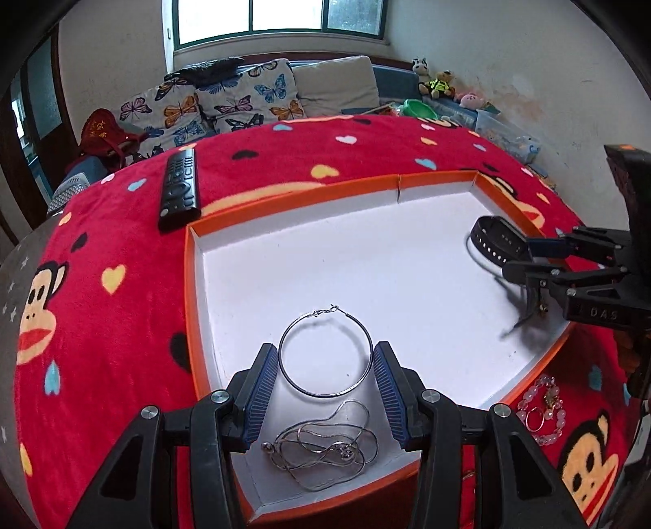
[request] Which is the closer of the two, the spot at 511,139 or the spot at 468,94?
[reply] spot at 511,139
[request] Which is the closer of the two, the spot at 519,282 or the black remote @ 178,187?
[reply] spot at 519,282
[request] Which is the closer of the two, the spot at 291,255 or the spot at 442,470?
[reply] spot at 442,470
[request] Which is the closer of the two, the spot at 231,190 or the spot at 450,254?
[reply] spot at 450,254
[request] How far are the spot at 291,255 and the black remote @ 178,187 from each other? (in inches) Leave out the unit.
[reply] 6.1
